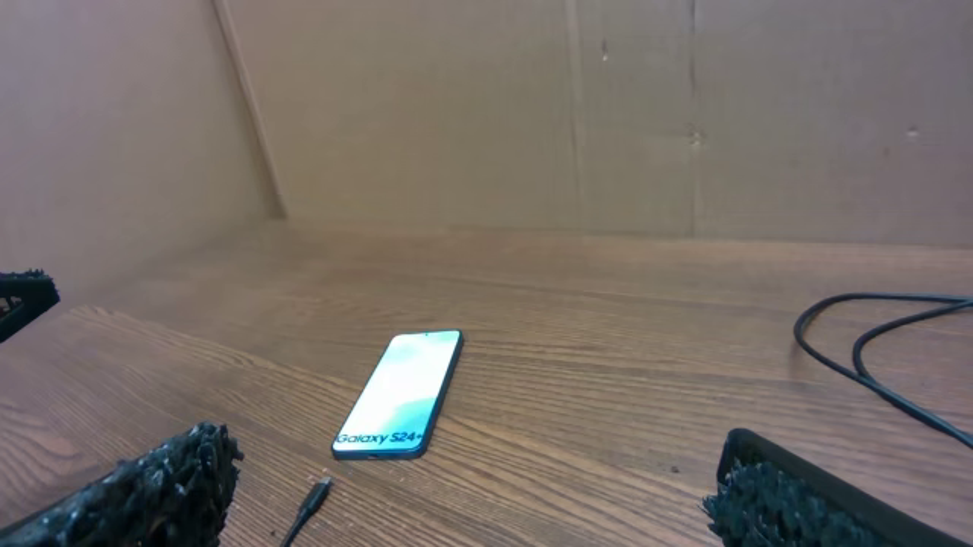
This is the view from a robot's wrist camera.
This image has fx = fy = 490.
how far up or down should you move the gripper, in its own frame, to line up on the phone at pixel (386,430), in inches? The up/down move of the end effector in its own frame that lines it up with the phone at pixel (386,430) is 7.8 in down.
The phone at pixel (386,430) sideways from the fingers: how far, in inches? Roughly 2.9 in to the left for the phone at pixel (386,430).
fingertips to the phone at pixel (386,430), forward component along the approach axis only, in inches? 8.7 in more.
